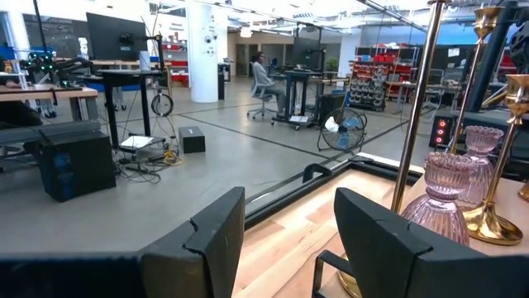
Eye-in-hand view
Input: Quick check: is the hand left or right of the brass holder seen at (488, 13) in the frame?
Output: left
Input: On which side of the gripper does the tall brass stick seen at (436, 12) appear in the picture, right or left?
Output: right
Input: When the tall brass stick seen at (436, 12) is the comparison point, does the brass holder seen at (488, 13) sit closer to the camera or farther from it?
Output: farther
